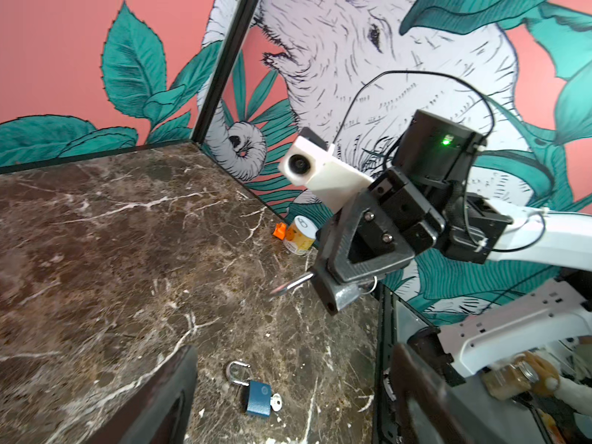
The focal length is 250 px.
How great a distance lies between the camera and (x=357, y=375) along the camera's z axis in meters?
0.50

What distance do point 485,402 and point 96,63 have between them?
112.3 cm

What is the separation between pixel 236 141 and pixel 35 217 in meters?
0.52

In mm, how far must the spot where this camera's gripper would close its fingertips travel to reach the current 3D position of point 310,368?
405

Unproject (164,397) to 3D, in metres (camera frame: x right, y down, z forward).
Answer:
(-0.038, 0.048, 0.073)

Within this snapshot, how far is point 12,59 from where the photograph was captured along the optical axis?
13.35 inches

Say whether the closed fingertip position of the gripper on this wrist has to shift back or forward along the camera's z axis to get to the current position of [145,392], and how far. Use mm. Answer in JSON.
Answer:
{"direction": "back", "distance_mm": 25}

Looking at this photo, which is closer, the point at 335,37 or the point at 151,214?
the point at 151,214

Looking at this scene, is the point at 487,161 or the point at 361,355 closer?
the point at 361,355

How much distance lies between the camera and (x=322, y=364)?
46.8 cm

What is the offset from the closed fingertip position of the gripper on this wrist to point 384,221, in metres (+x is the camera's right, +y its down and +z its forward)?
(0.076, -0.049, 0.111)

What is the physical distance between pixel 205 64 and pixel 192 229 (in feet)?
1.43

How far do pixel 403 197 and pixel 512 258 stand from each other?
0.18 m

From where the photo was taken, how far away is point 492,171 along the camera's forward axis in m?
0.59

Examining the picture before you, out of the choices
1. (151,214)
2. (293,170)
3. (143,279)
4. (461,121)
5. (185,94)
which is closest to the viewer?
(293,170)

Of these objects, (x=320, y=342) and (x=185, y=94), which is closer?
(x=320, y=342)

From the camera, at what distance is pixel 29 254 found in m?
0.33

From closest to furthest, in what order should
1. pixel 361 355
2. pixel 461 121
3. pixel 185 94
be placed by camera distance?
pixel 361 355 < pixel 461 121 < pixel 185 94

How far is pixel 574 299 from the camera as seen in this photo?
342 mm

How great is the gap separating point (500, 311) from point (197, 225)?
0.56 meters

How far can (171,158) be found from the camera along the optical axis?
632 millimetres

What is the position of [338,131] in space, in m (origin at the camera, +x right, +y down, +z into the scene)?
(0.114, -0.231, 0.669)

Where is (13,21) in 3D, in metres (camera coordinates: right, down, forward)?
(-0.381, -0.253, 0.317)

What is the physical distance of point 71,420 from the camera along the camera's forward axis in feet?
0.83

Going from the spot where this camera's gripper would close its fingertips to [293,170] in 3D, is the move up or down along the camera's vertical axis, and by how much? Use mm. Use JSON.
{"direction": "up", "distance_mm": 94}

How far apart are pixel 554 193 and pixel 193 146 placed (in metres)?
0.91

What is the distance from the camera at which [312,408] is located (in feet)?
1.32
